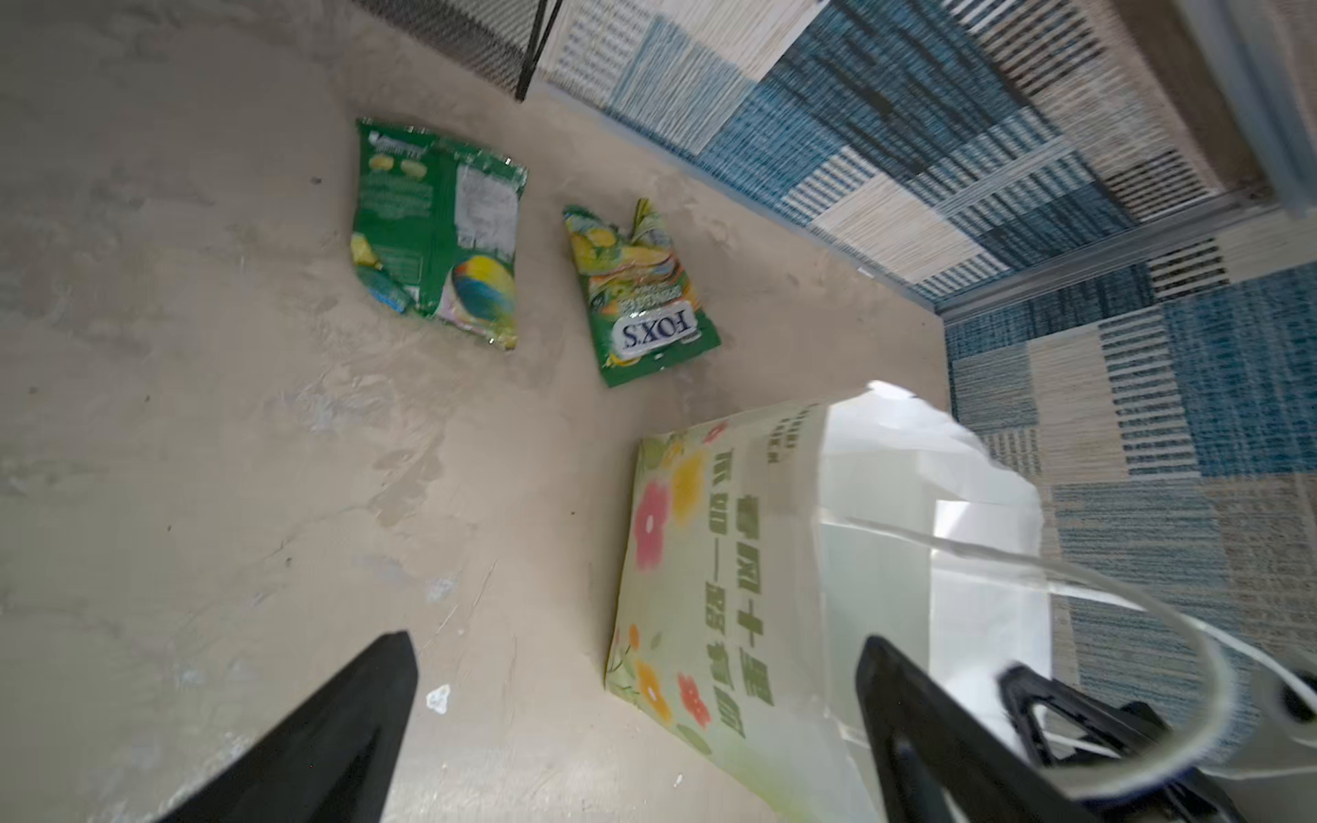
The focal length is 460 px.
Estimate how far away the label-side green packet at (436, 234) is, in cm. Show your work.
Physical size ≈ 15.1 cm
Endpoints: (431, 318), (443, 135)
Size in the image = √((443 − 431)² + (318 − 135)²) = 183 px
Depth = focal length × physical size / size in the image = 460 × 15.1 / 183 = 38.0 cm
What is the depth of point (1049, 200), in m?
0.61
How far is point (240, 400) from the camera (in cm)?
31.0
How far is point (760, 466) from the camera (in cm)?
22.5
